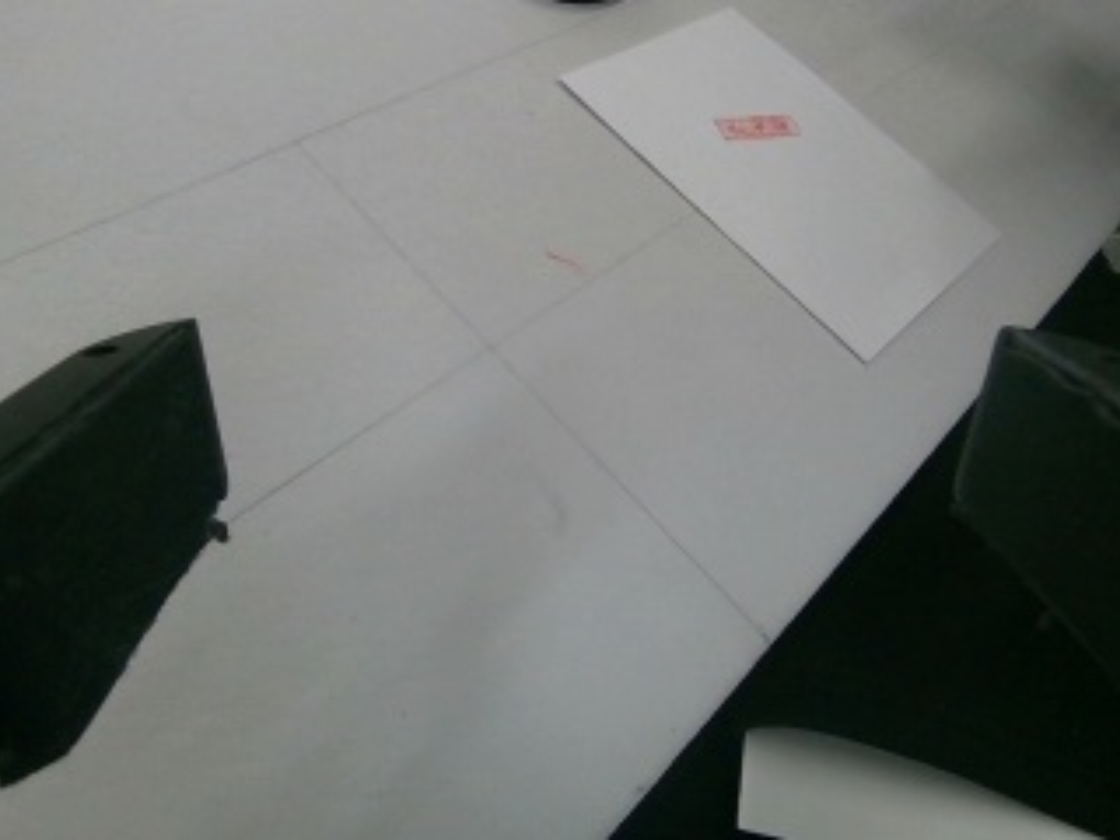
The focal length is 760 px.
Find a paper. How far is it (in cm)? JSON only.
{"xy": [831, 204], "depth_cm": 27.7}
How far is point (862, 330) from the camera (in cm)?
25.0
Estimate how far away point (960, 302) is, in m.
0.269
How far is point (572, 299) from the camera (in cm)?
22.8
